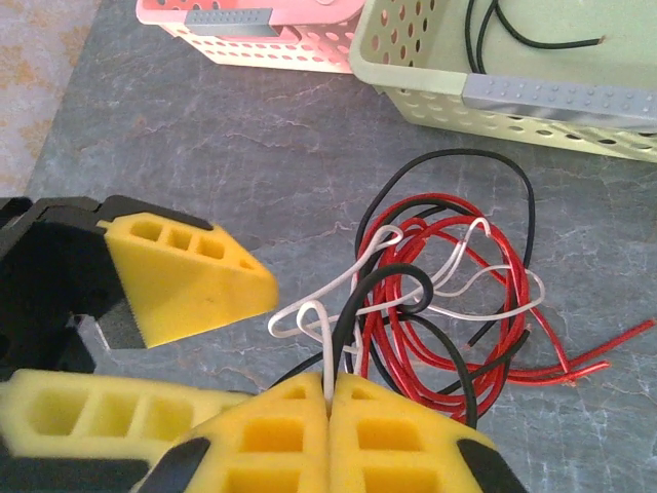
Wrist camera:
Given the spot at pixel (209,125) and the spot at pixel (232,308), the farther one from the lens is the spot at pixel (209,125).
Looking through the camera, the spot at pixel (516,135) is about 23.1 cm away.
The actual distance between the spot at pixel (17,333) and the spot at pixel (516,135) is close to 24.6 cm.
Along the camera's viewing axis, the spot at pixel (17,333) is 11.7 cm out.
In this image, the depth of the spot at pixel (139,331) is roughly 15.8 cm.
The camera sees the spot at pixel (233,158) at a depth of 34.8 cm.
In this image, the depth of the spot at pixel (248,339) is roughly 30.6 cm.
